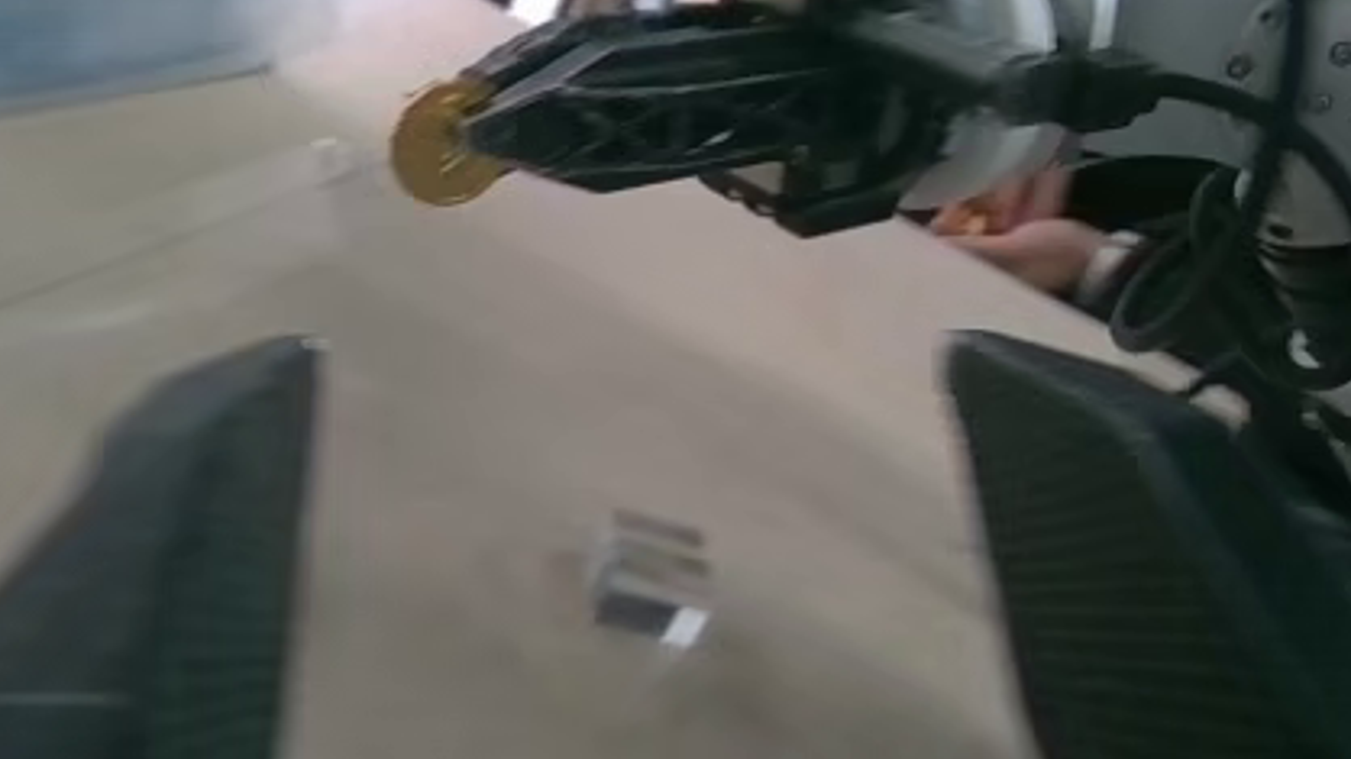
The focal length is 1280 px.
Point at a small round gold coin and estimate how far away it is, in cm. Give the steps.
Pixel: (441, 143)
Edge pixels: (427, 87), (460, 205)
Size in pixels = √((460 - 427)² + (205 - 87)²) = 123 px
Real size ≈ 2.7 cm
Depth = focal length · real size / size in pixels = 1280 · 2.7 / 123 = 28.1 cm
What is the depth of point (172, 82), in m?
0.524
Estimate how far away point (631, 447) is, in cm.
40.6
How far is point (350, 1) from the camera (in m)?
0.577
